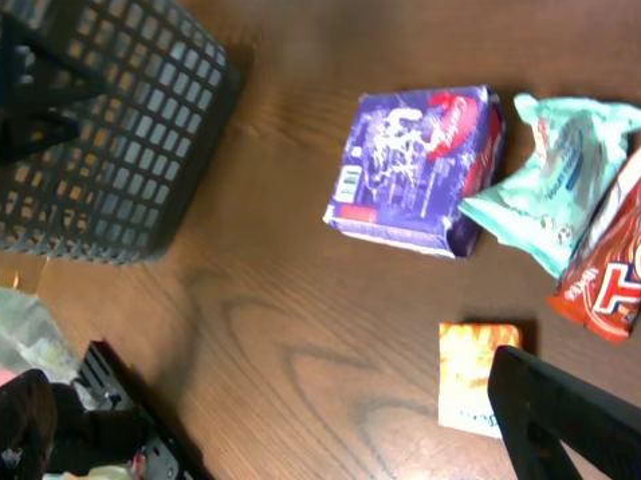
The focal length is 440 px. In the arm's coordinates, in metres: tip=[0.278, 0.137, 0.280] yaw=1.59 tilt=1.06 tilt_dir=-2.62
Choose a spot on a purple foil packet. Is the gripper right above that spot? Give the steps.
Purple foil packet: at (424, 149)
Going straight down, the gripper lands at: (539, 427)
Error right in the image ≈ -0.020 m
Error up in the image ≈ 0.199 m
Image right, in the arm's axes = (cos(yaw), sin(yaw)) = (cos(1.59), sin(1.59)) = (-0.019, 1.000)
Image up, in the arm's axes = (-sin(yaw), cos(yaw)) = (-1.000, -0.019)
Move = error right × image right + error up × image up = -0.020 × (-0.019, 1.000) + 0.199 × (-1.000, -0.019) = (-0.199, -0.024) m
New position = tip + move = (0.278, 0.137) + (-0.199, -0.024) = (0.079, 0.113) m
Length of the move = √((-0.199)² + (-0.024)²) = 0.200 m
Lined up (within 0.02 m)? 0.200 ≥ 0.02, so no
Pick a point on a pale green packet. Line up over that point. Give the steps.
Pale green packet: at (534, 209)
Going straight down, the gripper lands at: (539, 427)
Error right in the image ≈ 0.039 m
Error up in the image ≈ 0.131 m
Image right, in the arm's axes = (cos(yaw), sin(yaw)) = (cos(1.59), sin(1.59)) = (-0.019, 1.000)
Image up, in the arm's axes = (-sin(yaw), cos(yaw)) = (-1.000, -0.019)
Move = error right × image right + error up × image up = 0.039 × (-0.019, 1.000) + 0.131 × (-1.000, -0.019) = (-0.132, 0.037) m
New position = tip + move = (0.278, 0.137) + (-0.132, 0.037) = (0.146, 0.174) m
Length of the move = √((-0.132)² + 0.037²) = 0.137 m
Lined up before moving (within 0.02 m)? 0.137 ≥ 0.02, so no
